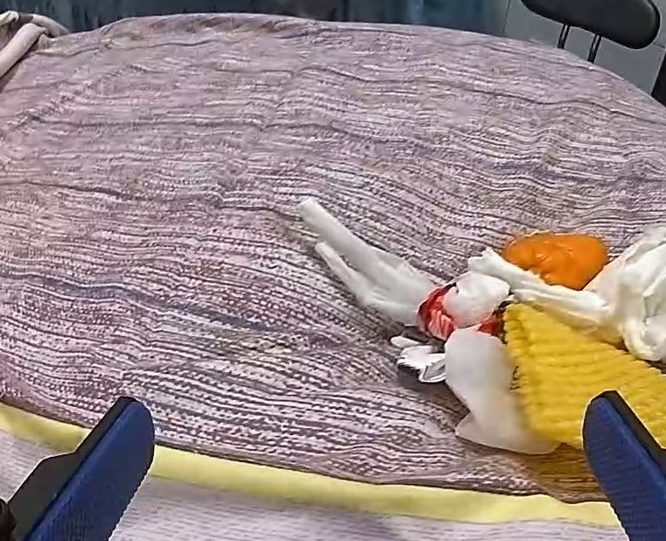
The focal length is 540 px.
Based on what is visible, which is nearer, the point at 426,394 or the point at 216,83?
the point at 426,394

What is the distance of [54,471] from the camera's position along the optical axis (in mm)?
82

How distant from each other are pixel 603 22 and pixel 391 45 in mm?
742

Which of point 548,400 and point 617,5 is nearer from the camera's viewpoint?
point 548,400

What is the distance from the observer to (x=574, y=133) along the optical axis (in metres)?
0.335

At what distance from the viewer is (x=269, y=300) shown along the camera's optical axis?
0.235 metres

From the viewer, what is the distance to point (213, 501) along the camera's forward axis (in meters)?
0.156

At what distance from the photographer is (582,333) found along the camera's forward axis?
20.8 cm

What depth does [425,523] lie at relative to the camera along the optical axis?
0.501 ft

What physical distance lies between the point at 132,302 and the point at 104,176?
12.2cm

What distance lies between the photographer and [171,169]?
0.315 m

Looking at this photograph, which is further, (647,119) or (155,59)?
(155,59)

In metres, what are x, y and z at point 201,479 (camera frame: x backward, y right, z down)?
(-0.155, -0.041, 0.065)

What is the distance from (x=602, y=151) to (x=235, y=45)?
32.1 cm

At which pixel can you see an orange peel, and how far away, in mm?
[552, 256], 254 mm

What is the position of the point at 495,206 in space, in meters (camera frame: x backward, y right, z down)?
(-0.310, 0.097, -0.038)

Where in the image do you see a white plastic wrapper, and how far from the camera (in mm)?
(368,264), 253 mm

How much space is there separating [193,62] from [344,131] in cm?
18.1

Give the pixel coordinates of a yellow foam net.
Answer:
(609,382)

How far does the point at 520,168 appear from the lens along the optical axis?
31.8 cm

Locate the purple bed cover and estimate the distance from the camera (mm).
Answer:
[211, 151], 323 mm
